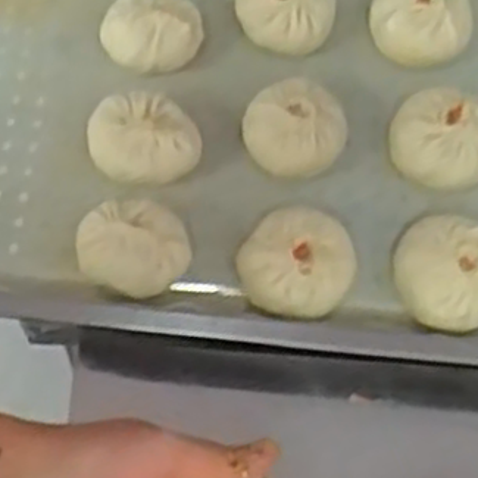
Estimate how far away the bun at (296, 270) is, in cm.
60.2
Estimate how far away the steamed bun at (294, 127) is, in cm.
65.3
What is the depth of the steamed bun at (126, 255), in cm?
61.3
